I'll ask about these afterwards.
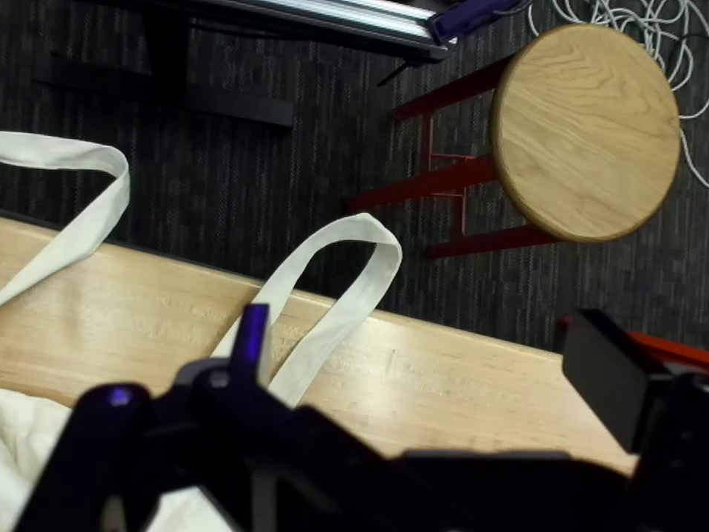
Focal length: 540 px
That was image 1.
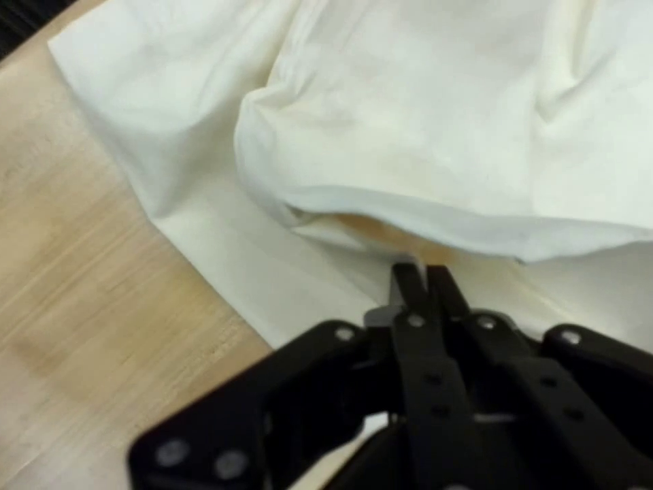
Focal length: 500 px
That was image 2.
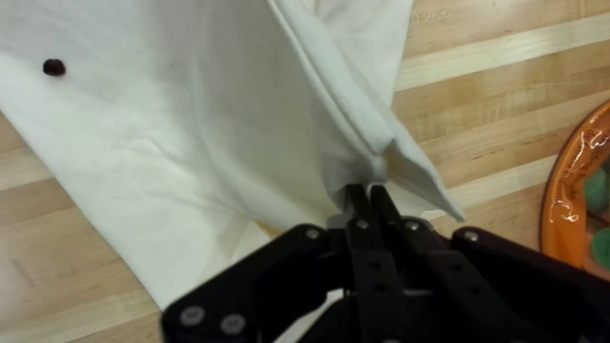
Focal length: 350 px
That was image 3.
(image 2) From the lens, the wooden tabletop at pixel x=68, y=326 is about 26.0 centimeters away.
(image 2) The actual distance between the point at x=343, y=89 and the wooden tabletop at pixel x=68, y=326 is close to 18.6 centimeters.
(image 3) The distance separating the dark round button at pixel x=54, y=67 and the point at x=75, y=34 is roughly 2.8 centimeters.
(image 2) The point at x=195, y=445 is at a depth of 8.4 centimeters.
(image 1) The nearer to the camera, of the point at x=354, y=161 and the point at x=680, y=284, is the point at x=354, y=161.
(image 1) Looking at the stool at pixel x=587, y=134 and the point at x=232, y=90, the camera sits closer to the stool at pixel x=587, y=134.
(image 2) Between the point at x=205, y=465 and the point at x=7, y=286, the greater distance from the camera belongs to the point at x=7, y=286.
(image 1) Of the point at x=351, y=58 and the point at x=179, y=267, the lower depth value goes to the point at x=179, y=267.
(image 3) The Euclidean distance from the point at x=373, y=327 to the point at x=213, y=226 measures 24.1 centimeters.
